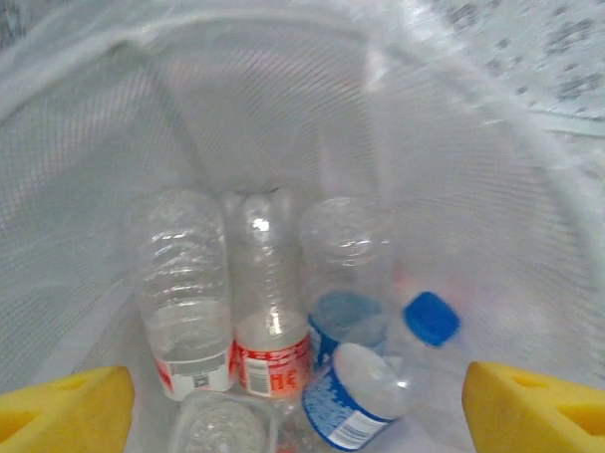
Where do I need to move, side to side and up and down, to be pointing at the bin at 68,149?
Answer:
11.2 cm left and 2.9 cm up should do it.
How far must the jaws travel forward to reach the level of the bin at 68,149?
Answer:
12.1 cm ahead.
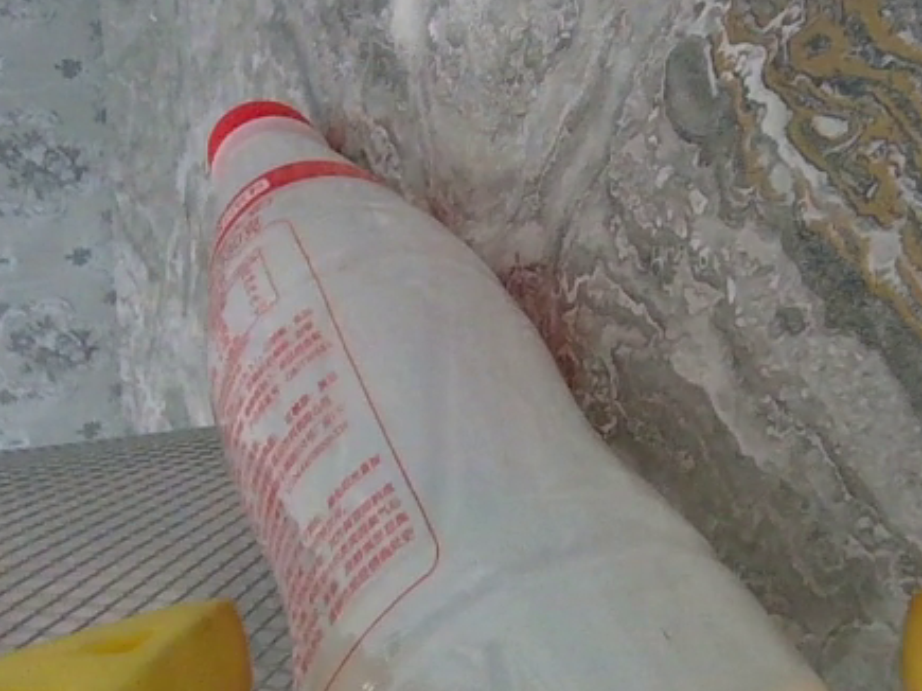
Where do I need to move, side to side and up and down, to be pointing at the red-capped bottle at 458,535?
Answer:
1.2 cm left and 1.6 cm up should do it.
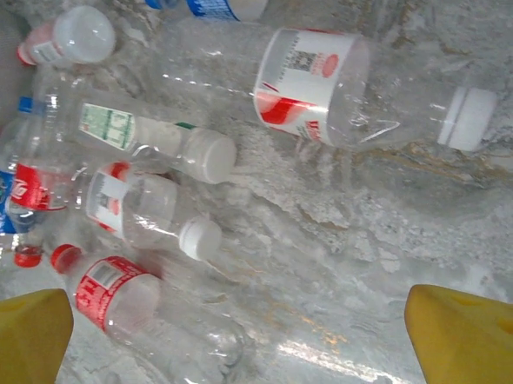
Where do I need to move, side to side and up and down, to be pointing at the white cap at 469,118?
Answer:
11.5 cm right and 2.6 cm up should do it.
